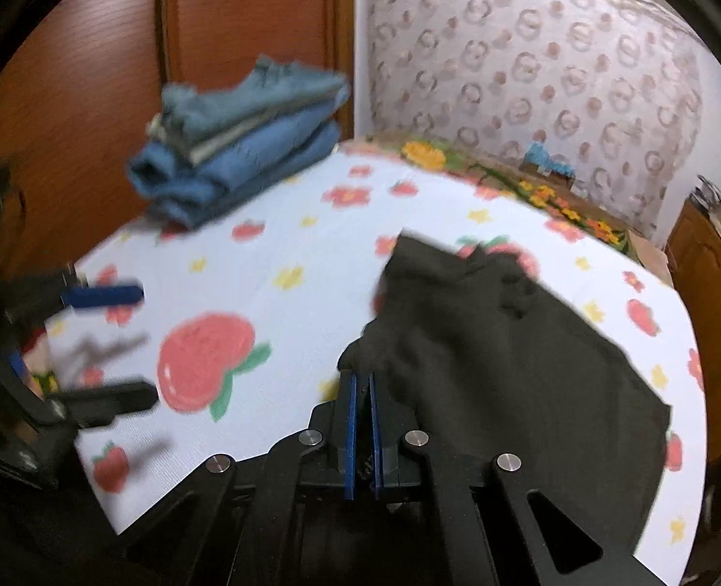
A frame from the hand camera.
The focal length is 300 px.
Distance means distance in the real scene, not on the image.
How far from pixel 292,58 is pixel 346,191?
850 millimeters
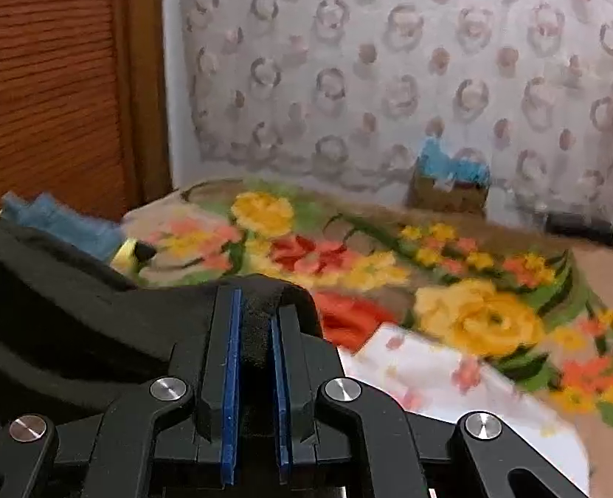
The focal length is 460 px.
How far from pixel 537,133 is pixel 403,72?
623 millimeters
